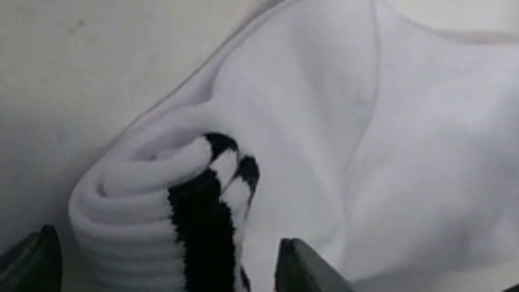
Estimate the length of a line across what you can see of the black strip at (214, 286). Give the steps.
Physical size ~ 1.0 cm
Edge pixels: (184, 290), (234, 284)
Size in the image = sqrt((234 - 184)**2 + (290 - 284)**2) = 50 px
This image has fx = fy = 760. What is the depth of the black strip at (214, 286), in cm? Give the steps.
Distance = focal length * physical size / size in the image = 760 * 1.0 / 50 = 15.2 cm
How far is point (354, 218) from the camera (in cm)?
21.1
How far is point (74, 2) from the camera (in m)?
0.141
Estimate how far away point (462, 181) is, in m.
0.242
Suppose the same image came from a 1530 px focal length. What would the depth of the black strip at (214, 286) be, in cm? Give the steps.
Distance = focal length * physical size / size in the image = 1530 * 1.0 / 50 = 30.6 cm
